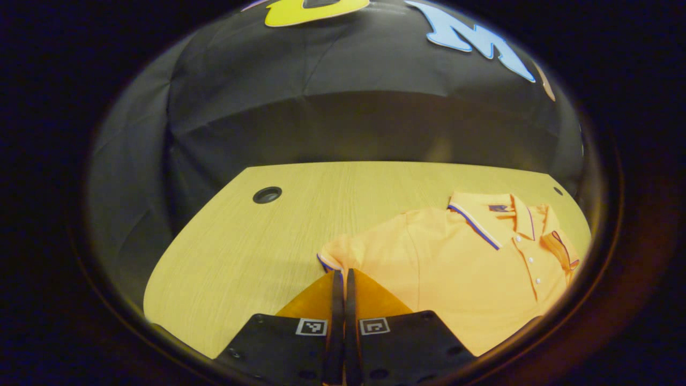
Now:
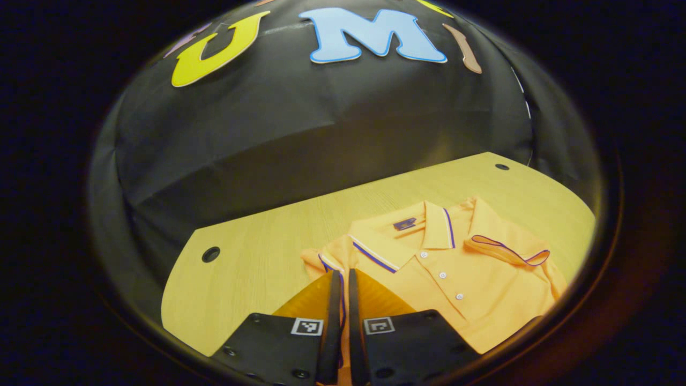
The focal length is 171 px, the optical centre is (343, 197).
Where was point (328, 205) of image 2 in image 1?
[419, 173]
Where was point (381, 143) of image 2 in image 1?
[476, 131]
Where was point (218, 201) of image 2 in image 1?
[289, 140]
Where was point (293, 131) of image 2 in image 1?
[403, 90]
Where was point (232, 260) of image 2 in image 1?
[296, 206]
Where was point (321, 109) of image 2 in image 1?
[434, 80]
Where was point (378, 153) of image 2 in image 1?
[471, 139]
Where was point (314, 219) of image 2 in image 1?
[407, 182]
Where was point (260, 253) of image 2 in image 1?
[342, 203]
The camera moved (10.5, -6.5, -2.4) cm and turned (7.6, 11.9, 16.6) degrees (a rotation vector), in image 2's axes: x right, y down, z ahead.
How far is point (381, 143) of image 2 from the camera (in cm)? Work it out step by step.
Same point in image 1: (476, 131)
Lens distortion: too large to triangulate
Depth by eye ≈ 41.4 cm
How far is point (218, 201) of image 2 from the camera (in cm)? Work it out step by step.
Same point in image 1: (289, 140)
Lens distortion: too large to triangulate
Depth by eye ≈ 38.7 cm
